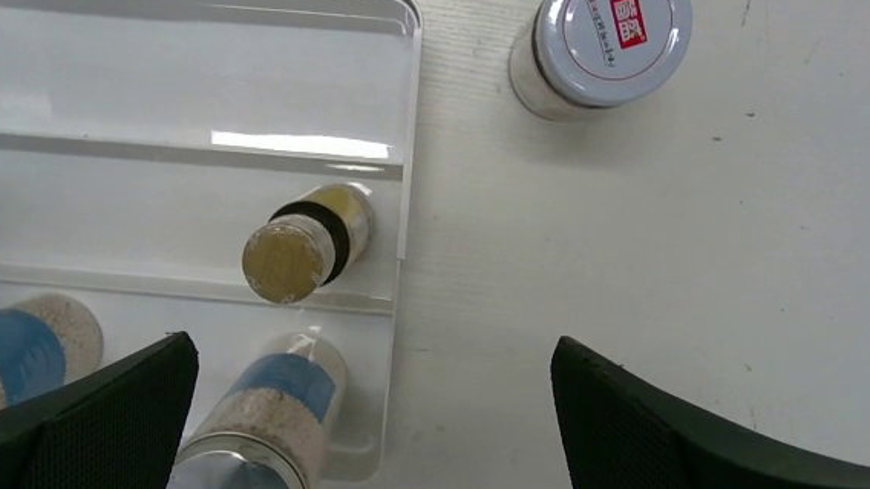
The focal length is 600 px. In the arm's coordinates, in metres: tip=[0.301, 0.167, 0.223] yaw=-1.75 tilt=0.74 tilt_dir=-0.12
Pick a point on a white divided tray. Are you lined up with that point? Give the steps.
White divided tray: at (112, 121)
Going straight down, the gripper lands at: (404, 264)
Offset right in the picture ≈ -0.171 m
Offset up in the picture ≈ 0.078 m
Picture right, in the arm's axes = (cos(yaw), sin(yaw)) = (cos(-1.75), sin(-1.75)) = (-0.178, -0.984)
Picture up, in the arm's axes = (-sin(yaw), cos(yaw)) = (0.984, -0.178)
Move = offset right × picture right + offset up × picture up = -0.171 × (-0.178, -0.984) + 0.078 × (0.984, -0.178) = (0.107, 0.154) m
Goal = tip + move = (0.301, 0.167) + (0.107, 0.154) = (0.408, 0.321) m
Distance to move = √(0.107² + 0.154²) = 0.188 m
Lined up (within 0.02 m)? 0.188 ≥ 0.02, so no
